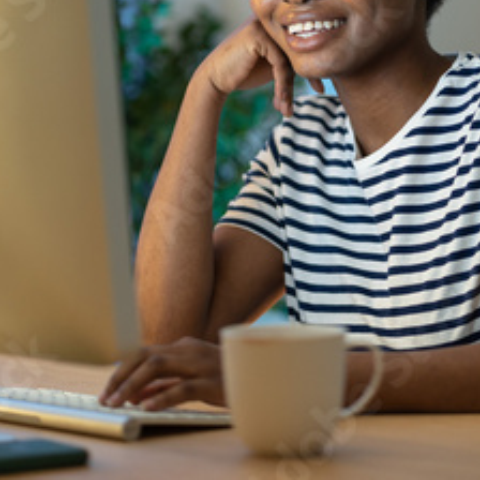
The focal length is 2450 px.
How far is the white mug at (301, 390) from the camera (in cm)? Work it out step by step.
Endpoints: (222, 378), (382, 378)
Real size ≈ 11.3 cm
Size in the image = 382 - 222 = 160 px
Distance from the camera = focal length × real size / size in the image = 2450 × 11.3 / 160 = 173.0 cm
